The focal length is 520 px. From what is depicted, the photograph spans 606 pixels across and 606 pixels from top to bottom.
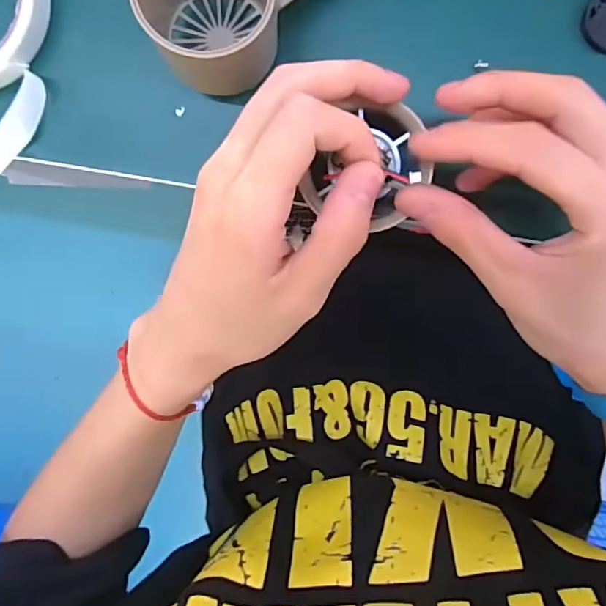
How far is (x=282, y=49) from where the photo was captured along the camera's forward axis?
25.5 centimetres

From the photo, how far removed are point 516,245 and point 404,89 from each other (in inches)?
2.98

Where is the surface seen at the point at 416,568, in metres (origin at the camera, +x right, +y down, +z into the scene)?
(0.056, 0.123, 0.259)

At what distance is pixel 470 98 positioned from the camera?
0.189m

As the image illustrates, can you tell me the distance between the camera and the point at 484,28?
0.242 meters

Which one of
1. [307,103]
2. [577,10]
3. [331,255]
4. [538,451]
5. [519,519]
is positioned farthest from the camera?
[538,451]

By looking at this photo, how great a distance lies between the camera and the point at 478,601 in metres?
0.240

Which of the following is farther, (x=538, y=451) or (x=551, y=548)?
(x=538, y=451)

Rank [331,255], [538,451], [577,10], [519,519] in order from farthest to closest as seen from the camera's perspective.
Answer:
[538,451]
[519,519]
[577,10]
[331,255]

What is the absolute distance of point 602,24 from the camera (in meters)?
0.228

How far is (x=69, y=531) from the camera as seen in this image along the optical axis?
309mm

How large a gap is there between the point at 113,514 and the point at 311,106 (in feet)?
0.861

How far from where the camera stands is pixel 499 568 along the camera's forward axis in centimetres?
24.7

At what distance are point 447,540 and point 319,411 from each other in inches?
5.55

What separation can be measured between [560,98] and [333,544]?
23.2cm

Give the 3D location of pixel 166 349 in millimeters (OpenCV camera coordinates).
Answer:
(-57, 18, 235)

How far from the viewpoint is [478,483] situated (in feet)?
1.168

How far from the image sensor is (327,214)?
0.642ft

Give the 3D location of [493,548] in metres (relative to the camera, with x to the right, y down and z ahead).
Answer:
(0.092, 0.113, 0.254)

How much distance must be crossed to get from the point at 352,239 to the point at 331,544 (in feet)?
0.541

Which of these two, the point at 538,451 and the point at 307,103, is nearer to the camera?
the point at 307,103

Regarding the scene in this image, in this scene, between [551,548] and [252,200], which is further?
[551,548]

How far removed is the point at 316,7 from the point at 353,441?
276mm
